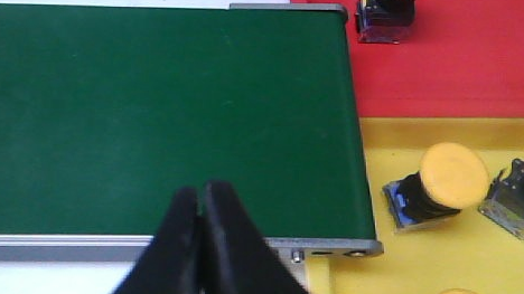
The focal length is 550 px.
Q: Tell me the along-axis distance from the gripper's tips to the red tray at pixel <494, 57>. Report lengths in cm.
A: 31.2 cm
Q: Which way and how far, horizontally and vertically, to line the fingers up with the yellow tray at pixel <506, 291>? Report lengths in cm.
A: Right by 18.9 cm / down by 17.7 cm
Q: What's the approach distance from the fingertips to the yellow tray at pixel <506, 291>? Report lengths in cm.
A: 18.4 cm
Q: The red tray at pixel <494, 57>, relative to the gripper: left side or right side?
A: Right
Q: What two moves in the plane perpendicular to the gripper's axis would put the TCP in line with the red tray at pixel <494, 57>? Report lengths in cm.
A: Right by 22.3 cm / down by 6.5 cm
